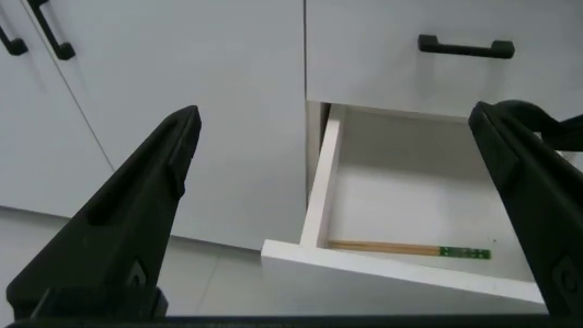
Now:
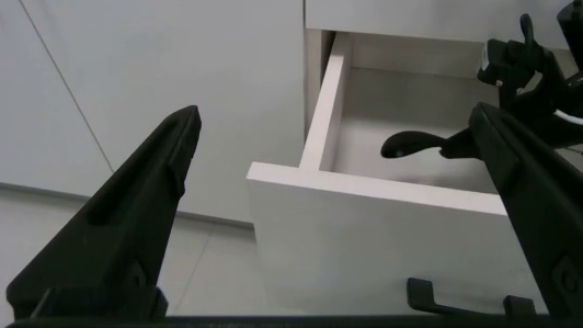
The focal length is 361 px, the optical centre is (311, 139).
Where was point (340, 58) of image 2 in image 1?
[336, 122]
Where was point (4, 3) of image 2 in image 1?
[46, 72]
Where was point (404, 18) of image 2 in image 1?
[391, 99]
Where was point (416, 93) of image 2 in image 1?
[405, 140]
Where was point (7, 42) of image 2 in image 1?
[44, 101]
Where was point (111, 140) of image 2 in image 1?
hidden
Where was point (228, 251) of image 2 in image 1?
[235, 274]
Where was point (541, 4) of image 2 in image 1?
[503, 96]
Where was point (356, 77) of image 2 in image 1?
[352, 123]
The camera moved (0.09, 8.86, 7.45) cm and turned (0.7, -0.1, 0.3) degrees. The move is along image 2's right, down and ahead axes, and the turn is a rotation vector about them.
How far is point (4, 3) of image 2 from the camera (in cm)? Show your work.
Same point in image 1: (46, 72)
Lens distortion: small
Without the rotation = (46, 72) rotated by (-0.7, 0.1, -0.3) degrees = (47, 78)
Disparity in y = 78 − 3 = 75 px
Pixels from centre = 78 − 139 = -61 px
Depth = (focal length × move down − pixels from centre × move ahead) / disparity = (361 × 8.86 − (-61) × 7.45) / 75 = (3198.46 − (-454.45)) / 75 = 3652.91 / 75 = 48.7 cm
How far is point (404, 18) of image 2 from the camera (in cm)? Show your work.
Same point in image 1: (391, 99)
Lens distortion: small
Without the rotation = (391, 99) rotated by (-0.7, 0.1, -0.3) degrees = (391, 103)
Disparity in y = 103 − 18 = 85 px
Pixels from centre = 103 − 139 = -36 px
Depth = (focal length × move down − pixels from centre × move ahead) / disparity = (361 × 8.86 − (-36) × 7.45) / 85 = (3198.46 − (-268.2)) / 85 = 3466.66 / 85 = 40.8 cm
